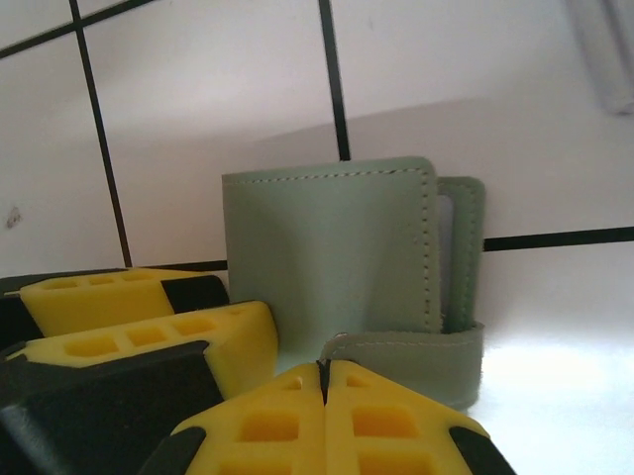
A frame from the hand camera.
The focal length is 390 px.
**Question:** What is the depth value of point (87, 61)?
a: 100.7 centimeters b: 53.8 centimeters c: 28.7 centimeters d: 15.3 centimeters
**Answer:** d

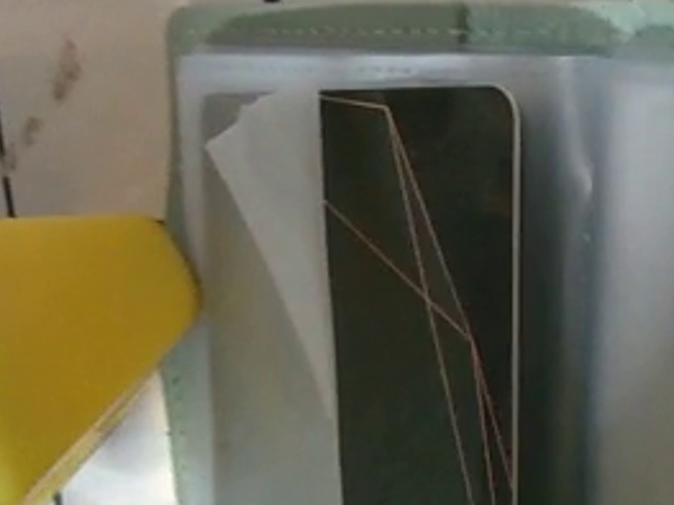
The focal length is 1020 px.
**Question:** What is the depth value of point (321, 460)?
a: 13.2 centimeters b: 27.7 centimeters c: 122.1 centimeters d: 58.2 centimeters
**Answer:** a

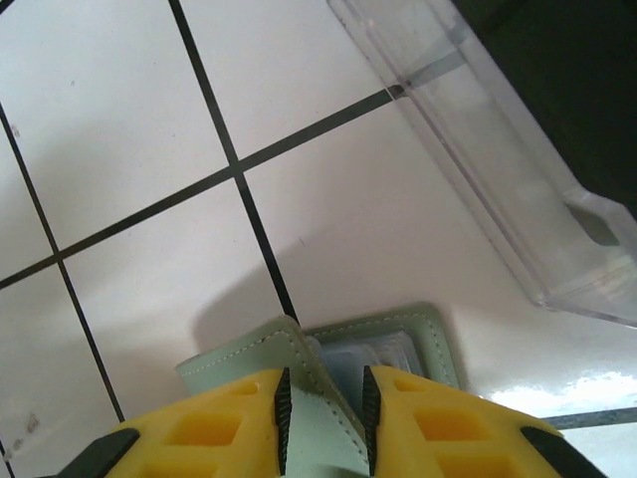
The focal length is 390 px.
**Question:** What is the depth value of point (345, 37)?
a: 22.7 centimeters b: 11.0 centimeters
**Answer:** b

